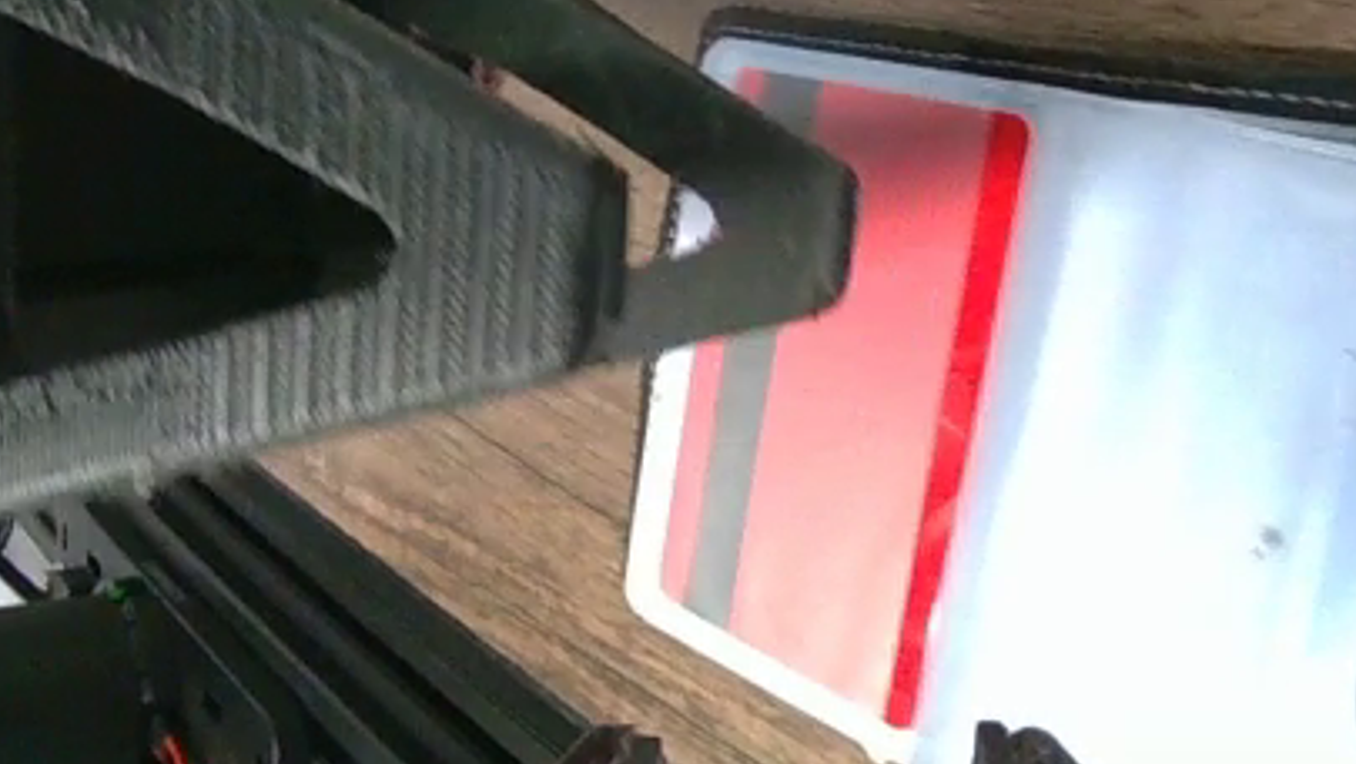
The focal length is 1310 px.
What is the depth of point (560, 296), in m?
0.09
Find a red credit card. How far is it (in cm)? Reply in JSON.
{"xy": [828, 427], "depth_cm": 18.9}
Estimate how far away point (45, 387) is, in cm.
10.2
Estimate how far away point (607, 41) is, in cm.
13.8
